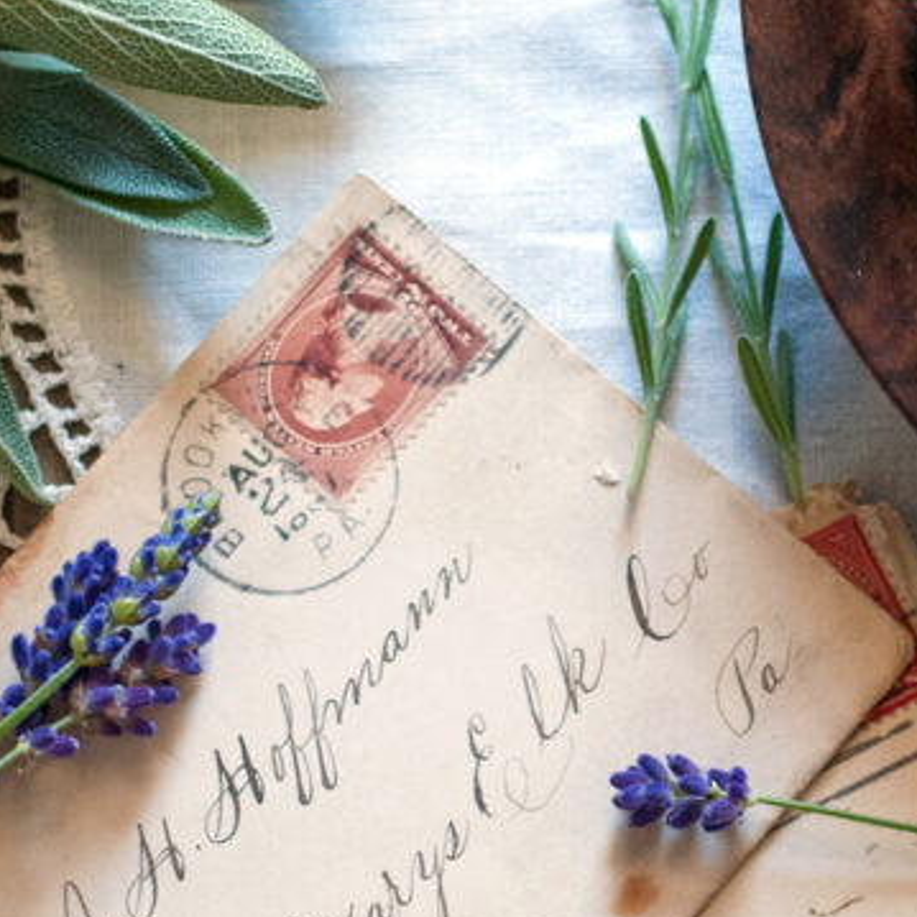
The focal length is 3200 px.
2.2 inches wide hole, the red postage stamp at <351, 366> pass or not

yes

Estimate how far from the lens the aged envelope at <292, 831> is.

about 13.8 inches

How far off is the red postage stamp at <351, 366> from whoever took this picture?

about 13.9 inches

Next, the distance between the lavender sprig at <734, 803> and the red postage stamp at <351, 366>.

about 2.5 inches

